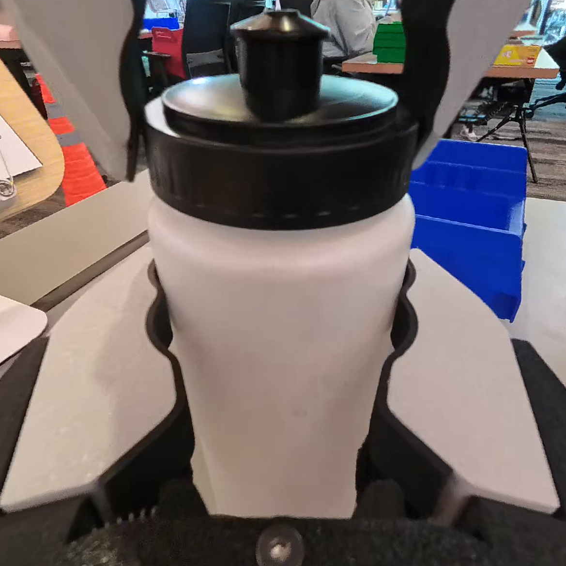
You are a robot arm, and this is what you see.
As far as I can tell, the surface at 164,60 is 263.2 centimetres from the camera.
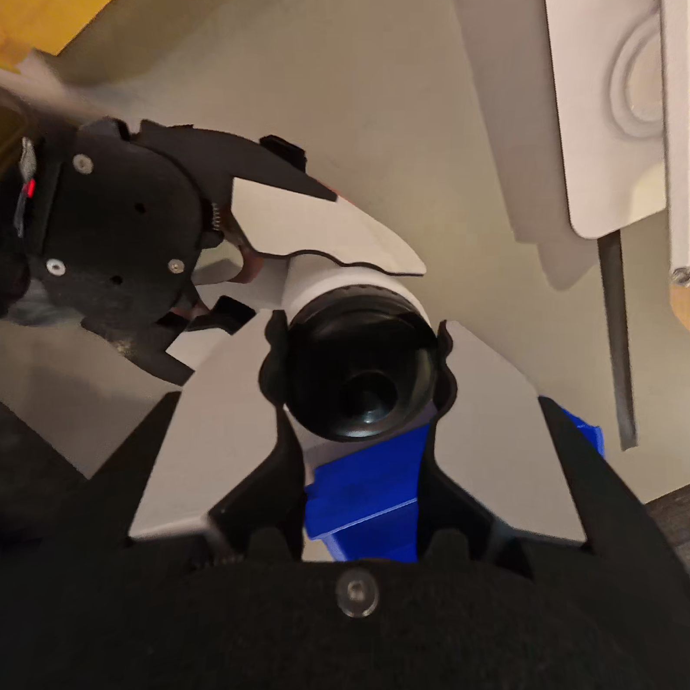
As far as I can tell, the surface at 495,270 is 34.0 centimetres from the camera.
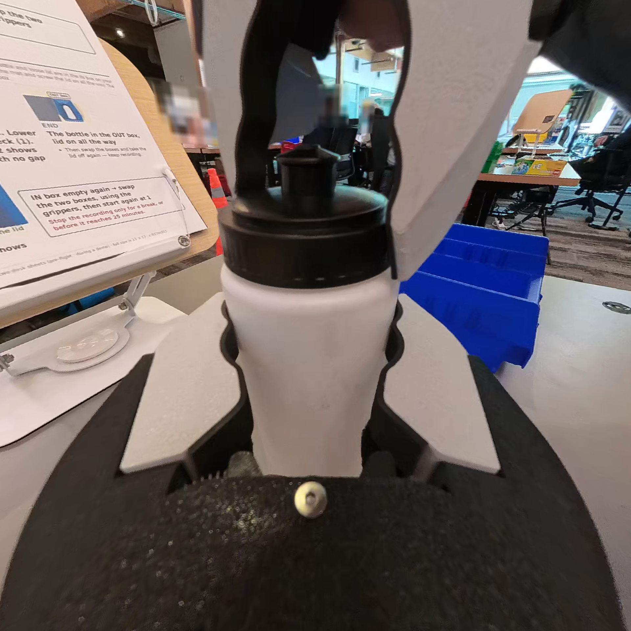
As far as I can tell, the surface at 619,534 is 17.8 centimetres from the camera.
